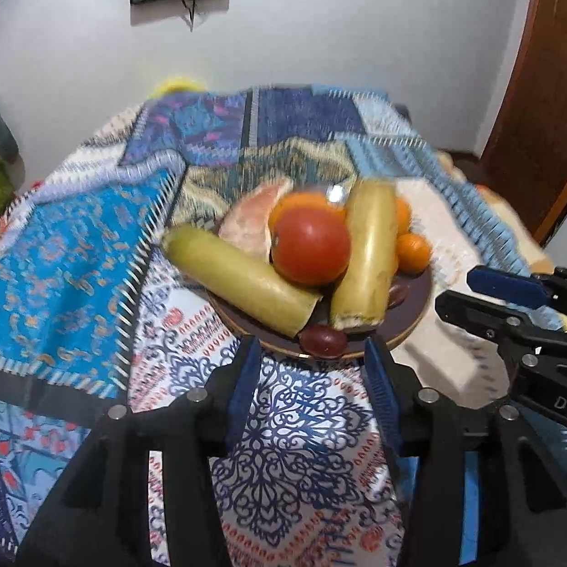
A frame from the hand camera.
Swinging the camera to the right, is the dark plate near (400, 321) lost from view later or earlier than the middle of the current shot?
later

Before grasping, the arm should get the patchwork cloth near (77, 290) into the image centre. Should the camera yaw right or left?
left

